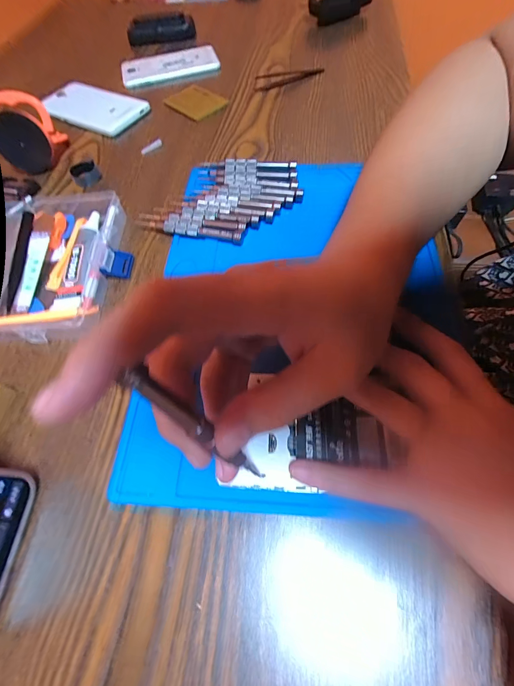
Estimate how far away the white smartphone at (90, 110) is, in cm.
40.4
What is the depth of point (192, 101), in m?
0.39
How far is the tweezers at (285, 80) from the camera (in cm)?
40.8
